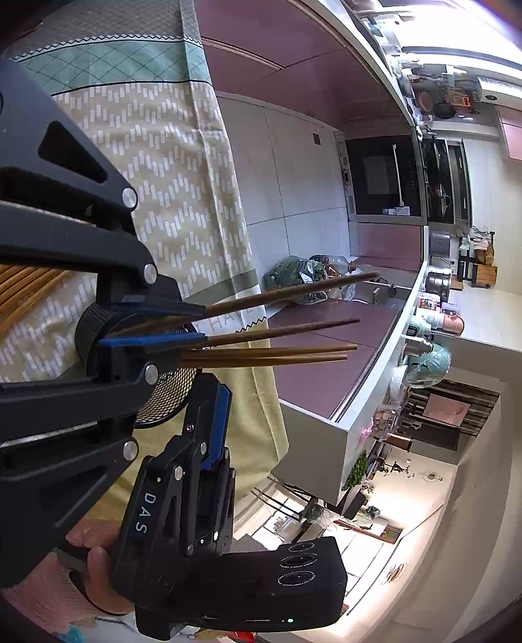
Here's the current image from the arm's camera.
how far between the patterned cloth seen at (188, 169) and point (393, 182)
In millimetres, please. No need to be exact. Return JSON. {"answer_mm": 2154}
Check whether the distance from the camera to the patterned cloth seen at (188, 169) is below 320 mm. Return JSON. {"answer": true}
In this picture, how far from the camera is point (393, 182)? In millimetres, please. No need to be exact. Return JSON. {"answer_mm": 1665}
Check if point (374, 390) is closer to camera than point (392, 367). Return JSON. {"answer": true}
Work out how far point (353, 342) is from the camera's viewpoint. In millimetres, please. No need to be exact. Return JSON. {"answer_mm": 985}
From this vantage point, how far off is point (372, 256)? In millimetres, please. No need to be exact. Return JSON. {"answer_mm": 2170}
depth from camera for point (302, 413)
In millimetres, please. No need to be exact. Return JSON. {"answer_mm": 691}
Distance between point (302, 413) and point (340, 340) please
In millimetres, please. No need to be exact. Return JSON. {"answer_mm": 434}
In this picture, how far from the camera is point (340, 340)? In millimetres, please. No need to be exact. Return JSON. {"answer_mm": 1016}
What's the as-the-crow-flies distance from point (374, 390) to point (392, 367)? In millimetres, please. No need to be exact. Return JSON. {"answer_mm": 262}
